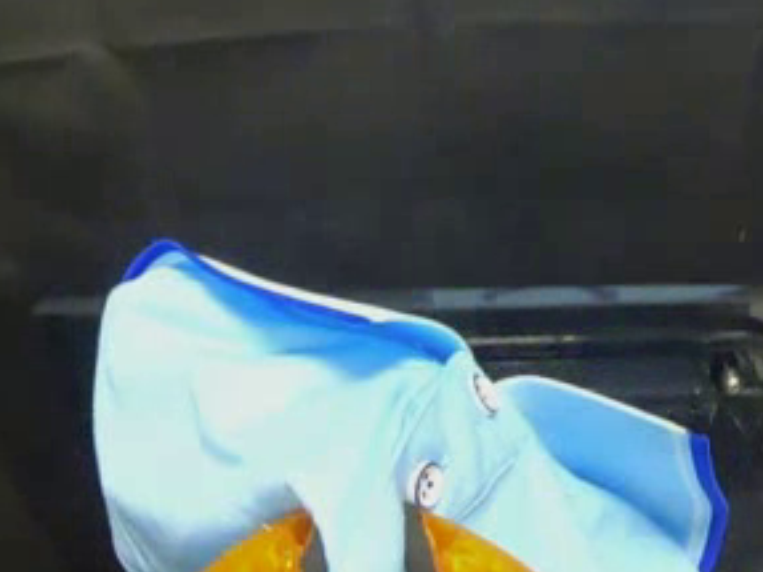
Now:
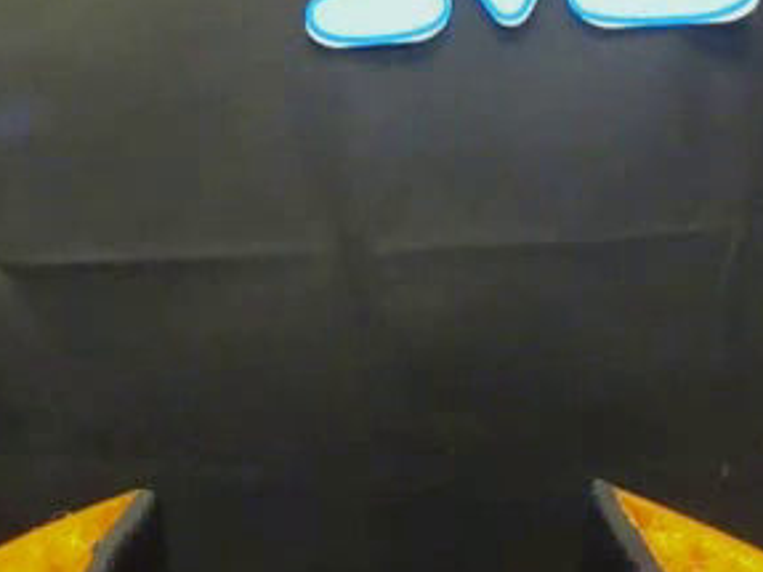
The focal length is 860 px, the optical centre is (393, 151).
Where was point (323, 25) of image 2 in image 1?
out of view
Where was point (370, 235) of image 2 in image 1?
[445, 15]
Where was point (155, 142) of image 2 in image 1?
out of view
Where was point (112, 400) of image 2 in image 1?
[218, 163]
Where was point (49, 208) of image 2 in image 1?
[155, 0]
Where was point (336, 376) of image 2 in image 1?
[414, 136]
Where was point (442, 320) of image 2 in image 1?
[506, 88]
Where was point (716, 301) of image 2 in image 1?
[742, 84]
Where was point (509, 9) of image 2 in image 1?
out of view
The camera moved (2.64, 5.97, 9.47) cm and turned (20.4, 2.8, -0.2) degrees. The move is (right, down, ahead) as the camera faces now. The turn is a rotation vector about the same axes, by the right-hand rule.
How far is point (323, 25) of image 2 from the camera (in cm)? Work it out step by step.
In image 1: out of view, so can't triangulate
Estimated depth: about 66.1 cm
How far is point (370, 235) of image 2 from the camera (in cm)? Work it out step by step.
In image 1: (445, 15)
Lens distortion: too large to triangulate
Estimated depth: about 67.2 cm
